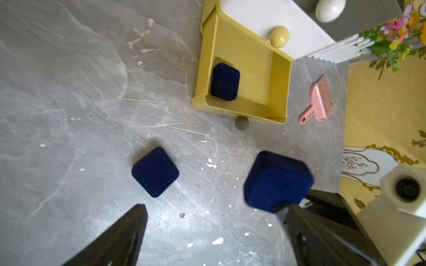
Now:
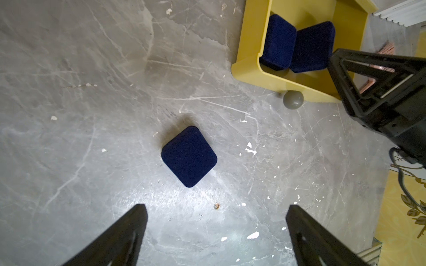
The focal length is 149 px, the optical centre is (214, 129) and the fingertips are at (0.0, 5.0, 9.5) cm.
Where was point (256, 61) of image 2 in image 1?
[202, 97]
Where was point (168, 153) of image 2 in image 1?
[136, 170]
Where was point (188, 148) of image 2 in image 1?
[153, 165]
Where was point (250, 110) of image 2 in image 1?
[209, 132]
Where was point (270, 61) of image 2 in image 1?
[220, 95]
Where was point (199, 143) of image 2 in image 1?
[163, 160]
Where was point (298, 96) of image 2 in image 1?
[245, 121]
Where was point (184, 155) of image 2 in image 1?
[150, 170]
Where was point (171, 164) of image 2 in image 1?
[139, 179]
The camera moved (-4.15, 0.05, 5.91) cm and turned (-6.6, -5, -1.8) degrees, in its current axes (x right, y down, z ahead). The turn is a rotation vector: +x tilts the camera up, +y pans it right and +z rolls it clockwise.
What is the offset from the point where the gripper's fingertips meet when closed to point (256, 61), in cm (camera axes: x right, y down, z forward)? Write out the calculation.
Same point in image 1: (202, 97)
Lens distortion: small
Without the rotation = (202, 97) rotated by (6.6, 5, 1.8) degrees = (216, 78)
Disparity in x = 216 − 256 = -40 px
Pixels from centre = 216 − 214 = 2 px
Depth = (focal length × move right − pixels from centre × move ahead) ÷ disparity = (149 × (-4.15) − 2 × 5.91) ÷ (-40) = (-618.35 − 11.82) ÷ (-40) = -630.17 ÷ (-40) = 15.8 cm
Right of the camera ≈ 4.4 cm
Down from the camera ≈ -6.7 cm
Offset = (right, down, depth) − fingertips = (4.4, -6.7, 15.8) − (0.0, 5.0, 9.5) = (4.4, -11.7, 6.3) cm
Would closing now pinch that exact spot? no
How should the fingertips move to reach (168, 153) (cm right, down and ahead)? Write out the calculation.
Same point in image 1: (136, 170)
Lens distortion: small
Without the rotation = (136, 170) rotated by (6.6, 5, 1.8) degrees = (153, 149)
Disparity in x = 153 − 168 = -15 px
Pixels from centre = 153 − 214 = -61 px
Depth = (focal length × move right − pixels from centre × move ahead) ÷ disparity = (149 × (-4.15) − (-61) × 5.91) ÷ (-15) = (-618.35 − (-360.51)) ÷ (-15) = -257.84 ÷ (-15) = 17.2 cm
Right of the camera = (x − centre x) × depth ÷ focal length = (168 − 214) × 17.2 ÷ 149 = -5.3 cm
Down from the camera = (y − centre y) × depth ÷ focal length = (153 − 129) × 17.2 ÷ 149 = 2.8 cm
Offset = (right, down, depth) − fingertips = (-5.3, 2.8, 17.2) − (0.0, 5.0, 9.5) = (-5.3, -2.2, 7.7) cm
Would closing now pinch that exact spot? no
